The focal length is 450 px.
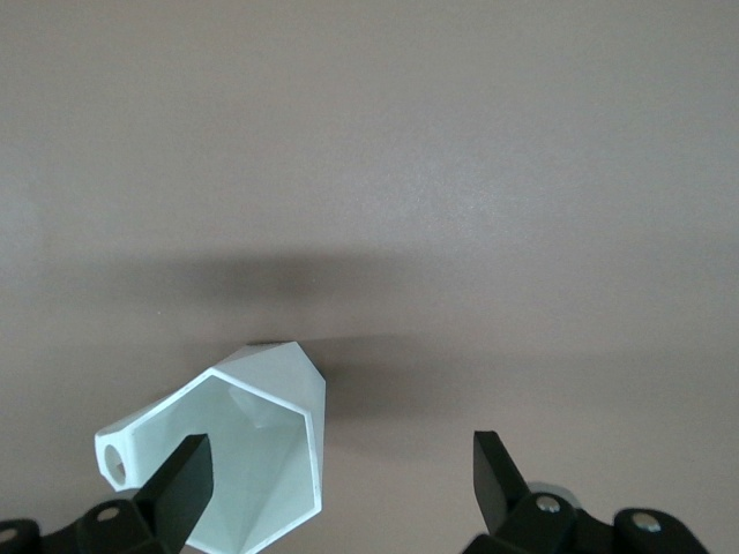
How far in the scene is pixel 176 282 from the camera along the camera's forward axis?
276 mm

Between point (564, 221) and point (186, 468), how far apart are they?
0.241 meters

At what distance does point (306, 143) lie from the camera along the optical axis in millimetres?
267

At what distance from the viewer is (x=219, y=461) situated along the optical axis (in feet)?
0.787

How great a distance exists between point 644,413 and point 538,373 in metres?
0.075

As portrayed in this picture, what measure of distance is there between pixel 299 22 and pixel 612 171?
0.678ft

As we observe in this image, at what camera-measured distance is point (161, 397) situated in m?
0.285

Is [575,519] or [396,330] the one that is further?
[396,330]

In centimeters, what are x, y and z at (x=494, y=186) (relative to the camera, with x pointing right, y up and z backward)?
(7.4, 5.6, -27.0)

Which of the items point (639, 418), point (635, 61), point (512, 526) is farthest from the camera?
point (639, 418)

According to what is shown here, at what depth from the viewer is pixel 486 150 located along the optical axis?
0.268m

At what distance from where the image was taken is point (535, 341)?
28.0 cm

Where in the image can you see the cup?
(260, 462)

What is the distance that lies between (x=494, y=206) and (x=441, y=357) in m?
0.099

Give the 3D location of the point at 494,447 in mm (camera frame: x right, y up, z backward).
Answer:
(37, -51, -135)

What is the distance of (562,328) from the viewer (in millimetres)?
280

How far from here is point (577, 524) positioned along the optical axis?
9.9cm

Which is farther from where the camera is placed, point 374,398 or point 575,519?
point 374,398
